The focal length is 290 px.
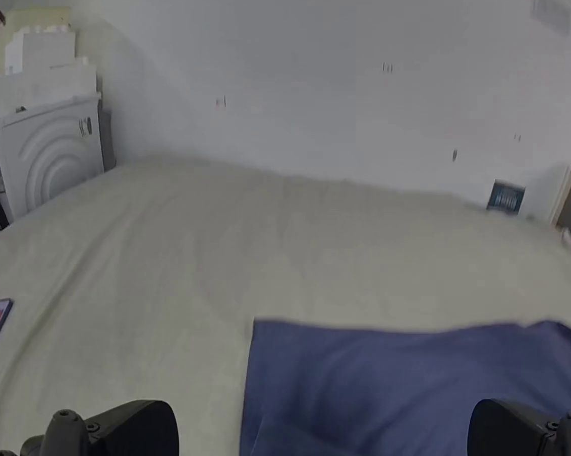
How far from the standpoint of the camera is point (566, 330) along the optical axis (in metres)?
0.338

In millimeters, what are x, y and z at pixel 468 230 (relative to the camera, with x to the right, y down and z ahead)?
(561, -8, 760)

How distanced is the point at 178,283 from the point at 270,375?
24.0cm

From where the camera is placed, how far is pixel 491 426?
0.192 ft

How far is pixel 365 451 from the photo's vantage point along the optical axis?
238 millimetres

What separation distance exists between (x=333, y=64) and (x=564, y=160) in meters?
1.132

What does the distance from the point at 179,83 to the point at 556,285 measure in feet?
5.043

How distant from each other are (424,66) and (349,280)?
925mm

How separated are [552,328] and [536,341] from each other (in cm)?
6.3

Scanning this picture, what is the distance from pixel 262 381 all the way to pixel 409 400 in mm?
192

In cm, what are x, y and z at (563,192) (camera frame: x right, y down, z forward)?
(124.8, -22.0, 88.3)

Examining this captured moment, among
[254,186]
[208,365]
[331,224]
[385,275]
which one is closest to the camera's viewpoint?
[208,365]

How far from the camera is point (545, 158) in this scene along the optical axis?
905mm

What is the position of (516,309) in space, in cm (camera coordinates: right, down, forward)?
(47.3, 15.5, 43.9)

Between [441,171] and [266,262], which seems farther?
[441,171]

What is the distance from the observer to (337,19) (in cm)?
90.2

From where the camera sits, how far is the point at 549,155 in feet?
2.931

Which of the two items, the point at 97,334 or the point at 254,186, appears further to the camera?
the point at 254,186

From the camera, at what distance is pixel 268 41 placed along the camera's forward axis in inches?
38.96

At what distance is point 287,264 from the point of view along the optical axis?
21.38 inches

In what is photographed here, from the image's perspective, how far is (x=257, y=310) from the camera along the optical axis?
0.431m

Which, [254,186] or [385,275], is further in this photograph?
[254,186]

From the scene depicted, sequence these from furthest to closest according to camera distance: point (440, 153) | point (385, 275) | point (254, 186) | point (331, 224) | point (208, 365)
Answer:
point (440, 153), point (254, 186), point (331, 224), point (385, 275), point (208, 365)
